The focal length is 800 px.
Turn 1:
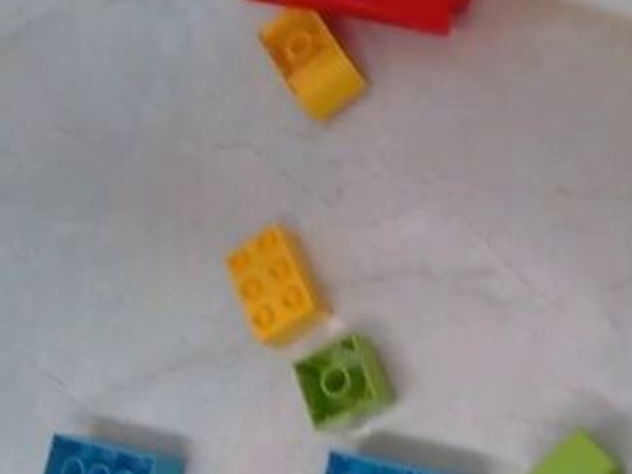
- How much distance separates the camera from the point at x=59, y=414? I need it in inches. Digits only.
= 17
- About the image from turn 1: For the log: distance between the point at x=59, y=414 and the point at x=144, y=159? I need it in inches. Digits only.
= 6
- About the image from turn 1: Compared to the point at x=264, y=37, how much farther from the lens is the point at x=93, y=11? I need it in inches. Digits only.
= 4
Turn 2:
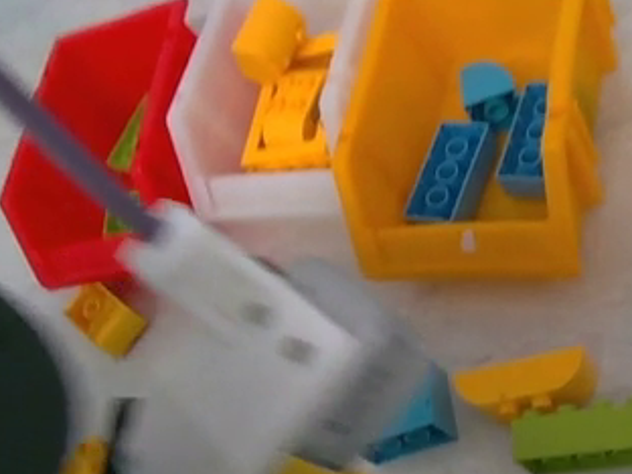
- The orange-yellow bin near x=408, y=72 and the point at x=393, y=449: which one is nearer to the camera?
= point at x=393, y=449
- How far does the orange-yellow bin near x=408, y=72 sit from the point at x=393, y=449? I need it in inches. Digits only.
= 8
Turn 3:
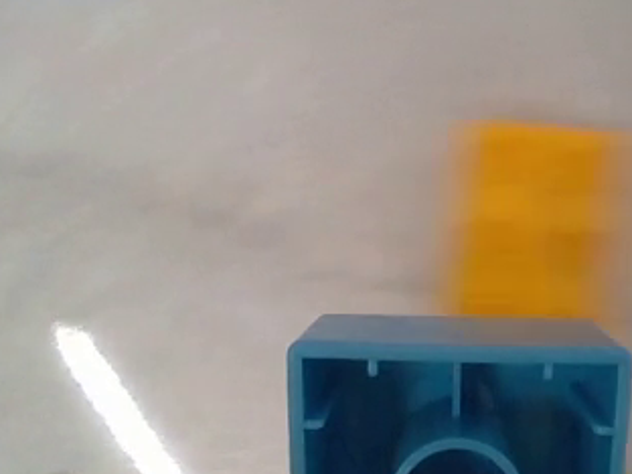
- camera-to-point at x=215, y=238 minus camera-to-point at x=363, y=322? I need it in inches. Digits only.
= 4
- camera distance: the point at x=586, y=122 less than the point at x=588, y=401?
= no
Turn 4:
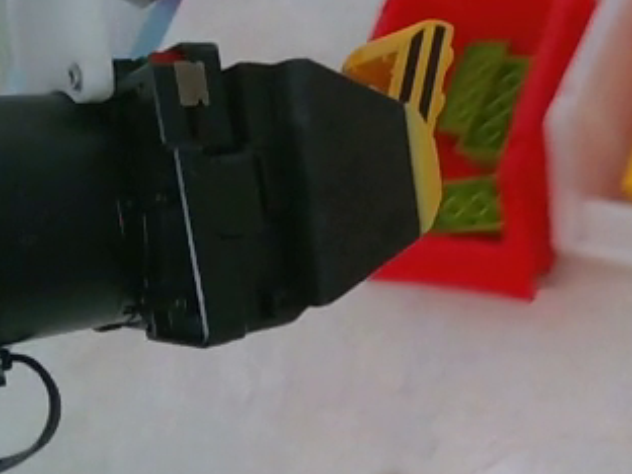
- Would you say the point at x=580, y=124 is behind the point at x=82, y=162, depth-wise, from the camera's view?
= yes
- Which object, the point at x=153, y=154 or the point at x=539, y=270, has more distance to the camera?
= point at x=539, y=270
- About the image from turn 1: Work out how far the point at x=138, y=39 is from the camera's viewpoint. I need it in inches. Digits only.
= 19
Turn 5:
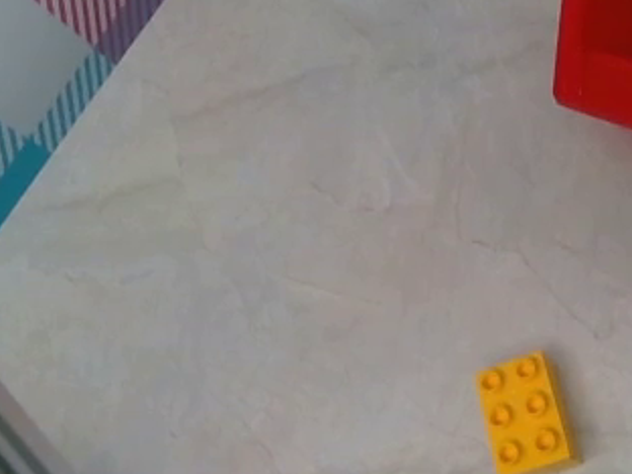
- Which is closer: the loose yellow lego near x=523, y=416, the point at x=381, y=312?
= loose yellow lego near x=523, y=416
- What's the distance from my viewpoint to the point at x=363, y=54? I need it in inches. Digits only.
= 19
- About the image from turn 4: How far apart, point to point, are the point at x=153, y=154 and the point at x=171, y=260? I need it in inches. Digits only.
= 1
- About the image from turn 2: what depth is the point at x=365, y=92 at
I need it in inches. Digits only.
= 17
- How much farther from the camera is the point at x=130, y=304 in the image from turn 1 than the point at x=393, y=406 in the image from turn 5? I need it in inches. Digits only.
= 2
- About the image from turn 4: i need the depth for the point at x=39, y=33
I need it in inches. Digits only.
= 8
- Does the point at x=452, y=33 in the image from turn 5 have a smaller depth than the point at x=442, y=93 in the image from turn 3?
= no
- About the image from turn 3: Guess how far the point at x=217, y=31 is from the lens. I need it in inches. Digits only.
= 7
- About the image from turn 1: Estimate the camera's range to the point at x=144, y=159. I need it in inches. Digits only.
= 18
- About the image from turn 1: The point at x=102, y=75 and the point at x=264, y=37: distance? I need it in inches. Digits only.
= 5
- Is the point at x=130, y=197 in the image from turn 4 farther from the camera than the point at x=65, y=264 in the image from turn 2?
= no
